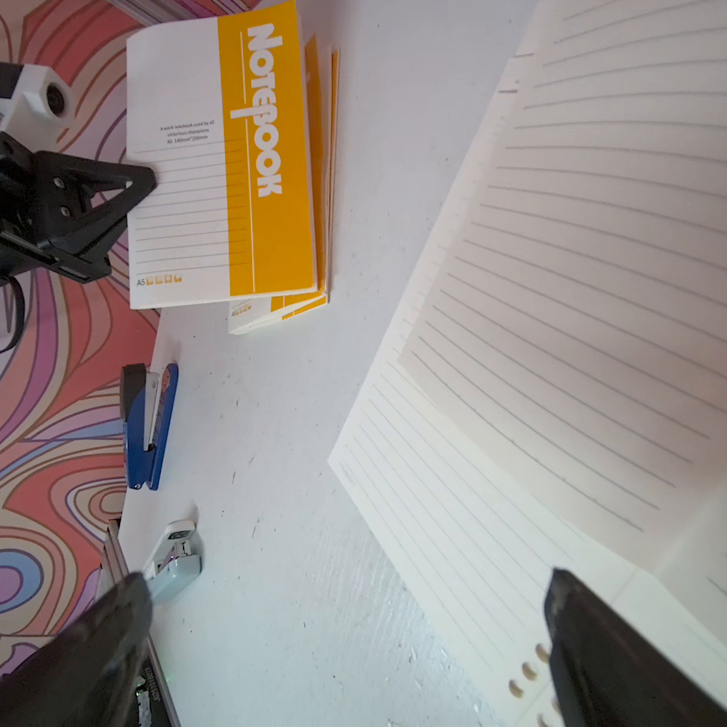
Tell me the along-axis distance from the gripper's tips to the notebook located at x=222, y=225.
0.251m
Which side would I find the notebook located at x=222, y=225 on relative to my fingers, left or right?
left
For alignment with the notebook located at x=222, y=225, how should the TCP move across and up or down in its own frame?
0.100m to the left / 0.038m up
